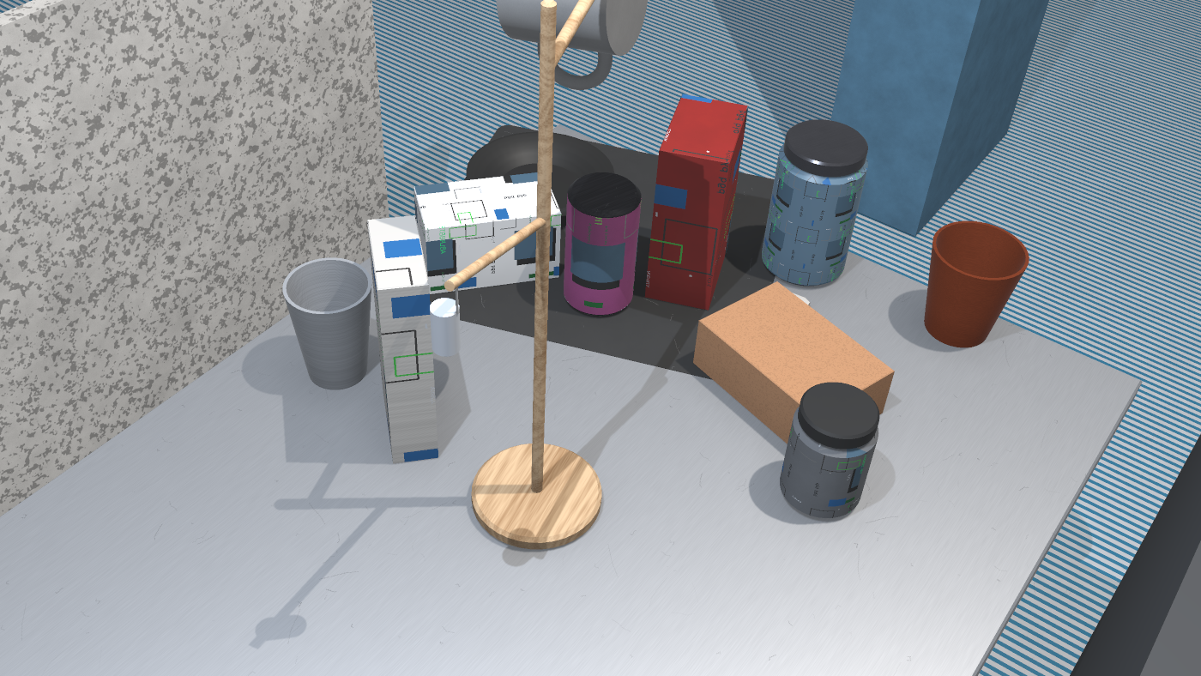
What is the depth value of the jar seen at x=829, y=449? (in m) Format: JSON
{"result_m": 0.95}
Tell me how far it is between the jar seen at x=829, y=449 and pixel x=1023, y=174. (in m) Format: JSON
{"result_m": 1.88}
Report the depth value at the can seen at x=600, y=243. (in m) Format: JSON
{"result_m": 1.11}
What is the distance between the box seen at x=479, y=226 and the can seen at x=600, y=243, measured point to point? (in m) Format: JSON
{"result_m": 0.12}
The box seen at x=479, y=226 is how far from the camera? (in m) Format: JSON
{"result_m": 1.14}
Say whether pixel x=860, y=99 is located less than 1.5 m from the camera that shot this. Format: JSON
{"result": false}
